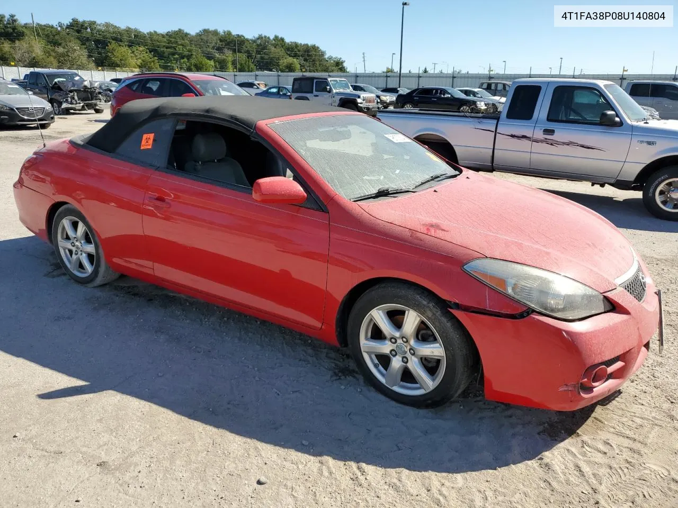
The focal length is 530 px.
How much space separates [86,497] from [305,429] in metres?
1.07

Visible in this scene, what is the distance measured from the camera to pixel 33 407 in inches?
118

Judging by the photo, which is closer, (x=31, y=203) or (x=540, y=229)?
(x=540, y=229)

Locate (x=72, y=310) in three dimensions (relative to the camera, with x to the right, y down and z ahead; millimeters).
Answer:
(-2108, 446, 4211)

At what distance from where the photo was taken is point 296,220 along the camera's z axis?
10.5 ft

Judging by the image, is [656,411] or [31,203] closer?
[656,411]

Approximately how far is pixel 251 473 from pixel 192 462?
31cm

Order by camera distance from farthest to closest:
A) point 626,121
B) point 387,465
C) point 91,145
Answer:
1. point 626,121
2. point 91,145
3. point 387,465

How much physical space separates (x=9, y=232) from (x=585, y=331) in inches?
247

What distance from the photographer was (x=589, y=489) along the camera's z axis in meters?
2.43

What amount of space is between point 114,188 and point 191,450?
223 cm

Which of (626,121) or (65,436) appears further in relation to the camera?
(626,121)

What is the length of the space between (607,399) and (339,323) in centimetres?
163

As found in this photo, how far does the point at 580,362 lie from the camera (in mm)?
2531

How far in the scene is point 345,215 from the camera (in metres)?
3.06

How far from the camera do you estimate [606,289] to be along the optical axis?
2729mm

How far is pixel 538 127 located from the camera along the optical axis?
8.11 m

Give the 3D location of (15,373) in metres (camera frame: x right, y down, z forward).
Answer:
(-2.03, 0.75, 3.34)

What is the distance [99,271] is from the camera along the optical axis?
4.43 metres

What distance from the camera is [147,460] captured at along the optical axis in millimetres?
2609

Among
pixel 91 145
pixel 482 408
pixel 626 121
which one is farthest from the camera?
pixel 626 121

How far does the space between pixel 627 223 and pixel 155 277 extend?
6187 millimetres

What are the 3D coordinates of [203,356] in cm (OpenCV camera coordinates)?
(-91, 69, 357)
